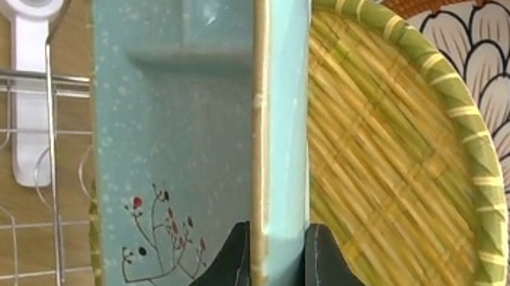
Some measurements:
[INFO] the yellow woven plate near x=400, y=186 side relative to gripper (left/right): Right
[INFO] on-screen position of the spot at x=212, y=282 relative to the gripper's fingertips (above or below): Below
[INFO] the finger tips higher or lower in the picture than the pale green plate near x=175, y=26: Lower
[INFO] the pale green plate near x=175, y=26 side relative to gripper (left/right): Left
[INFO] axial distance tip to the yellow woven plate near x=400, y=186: 3.4 cm
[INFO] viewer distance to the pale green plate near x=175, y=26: 18.3 cm
